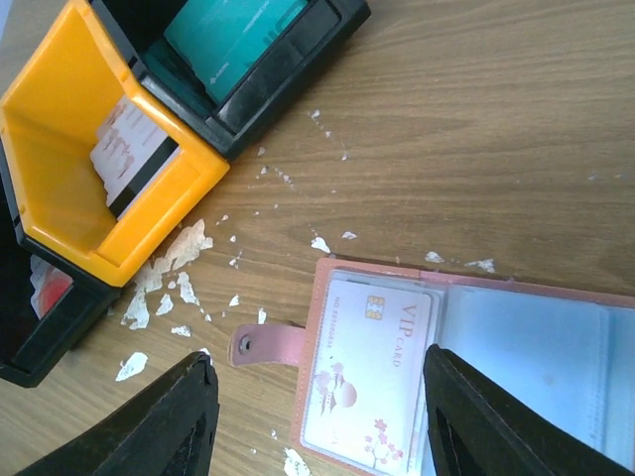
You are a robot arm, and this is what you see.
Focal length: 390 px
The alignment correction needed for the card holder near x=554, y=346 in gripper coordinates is 94 mm to the right and 35 mm down.
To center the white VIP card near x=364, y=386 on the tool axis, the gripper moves 22 mm to the right and 79 mm down.
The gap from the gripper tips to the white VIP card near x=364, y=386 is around 107 mm.
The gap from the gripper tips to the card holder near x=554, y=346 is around 112 mm.
